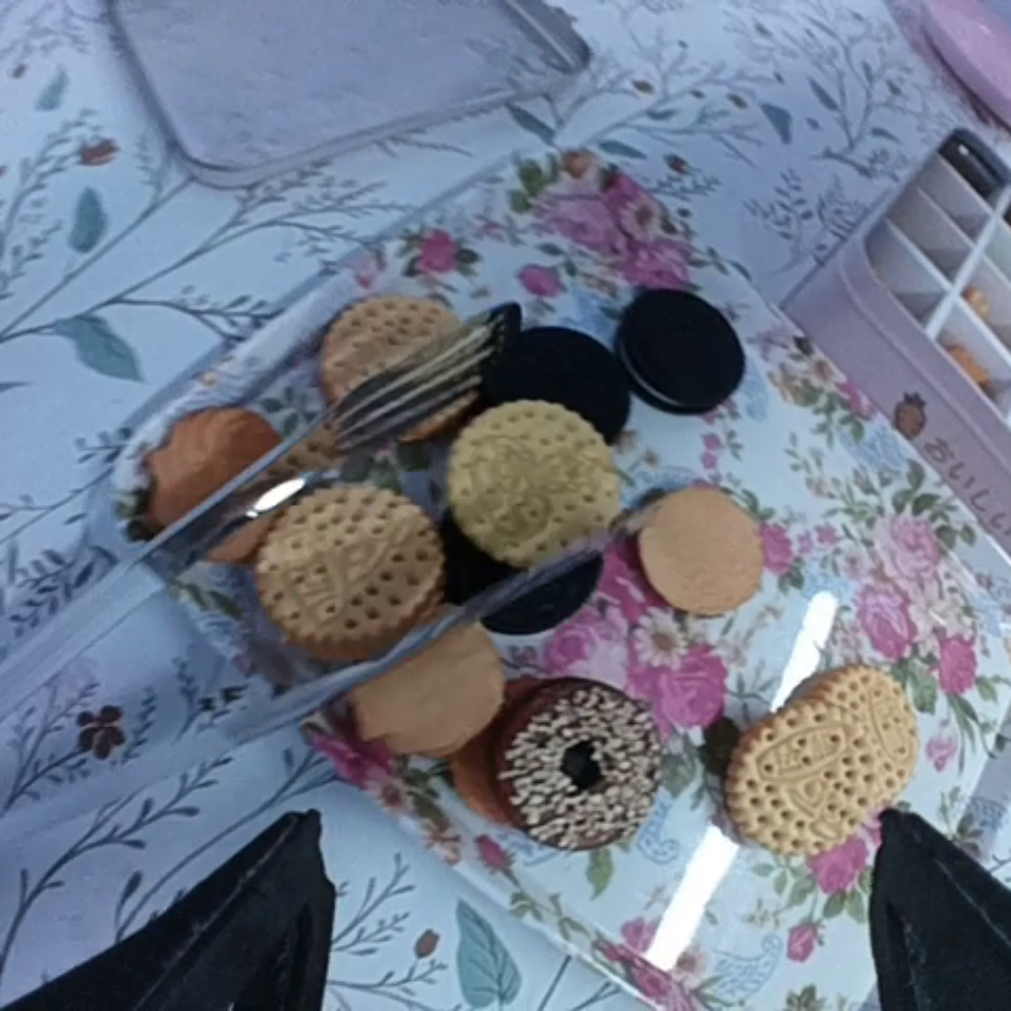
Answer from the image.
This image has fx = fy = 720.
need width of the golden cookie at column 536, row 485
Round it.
5 cm
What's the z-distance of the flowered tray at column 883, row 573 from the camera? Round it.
25 cm
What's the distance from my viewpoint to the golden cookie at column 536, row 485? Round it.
19 cm
